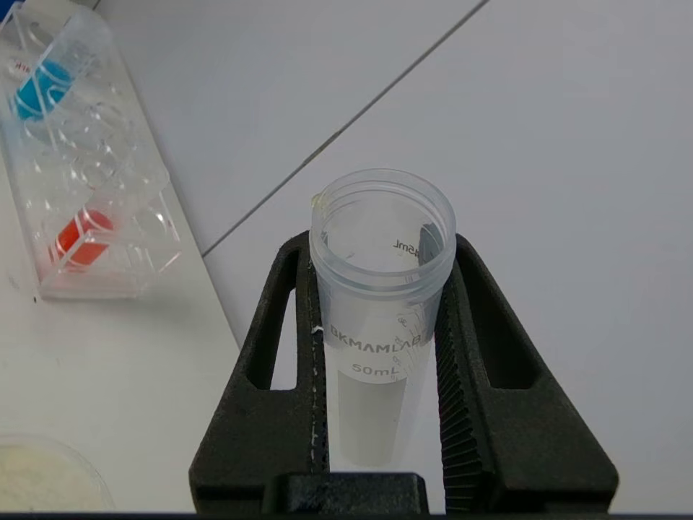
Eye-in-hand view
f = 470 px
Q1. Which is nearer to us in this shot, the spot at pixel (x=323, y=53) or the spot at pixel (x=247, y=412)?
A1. Pretty sure it's the spot at pixel (x=247, y=412).

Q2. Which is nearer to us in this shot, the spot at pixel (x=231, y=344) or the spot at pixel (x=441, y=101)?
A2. Pretty sure it's the spot at pixel (x=441, y=101).

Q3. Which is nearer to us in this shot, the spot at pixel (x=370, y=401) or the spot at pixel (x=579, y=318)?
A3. Pretty sure it's the spot at pixel (x=370, y=401).

